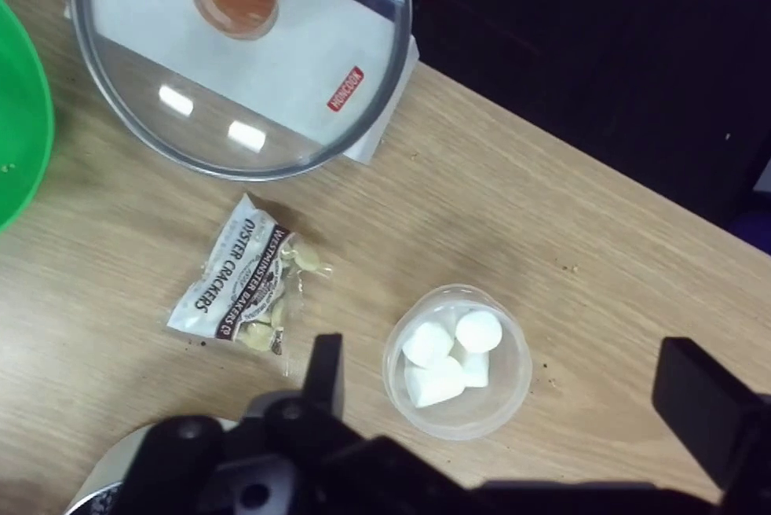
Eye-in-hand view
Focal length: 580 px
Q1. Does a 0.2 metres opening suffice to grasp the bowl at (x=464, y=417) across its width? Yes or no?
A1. yes

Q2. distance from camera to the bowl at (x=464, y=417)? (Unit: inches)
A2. 14.9 inches

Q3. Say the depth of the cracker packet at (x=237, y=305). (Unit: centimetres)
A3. 37.1 centimetres

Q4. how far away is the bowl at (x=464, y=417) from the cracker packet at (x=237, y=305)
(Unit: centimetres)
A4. 16.5 centimetres

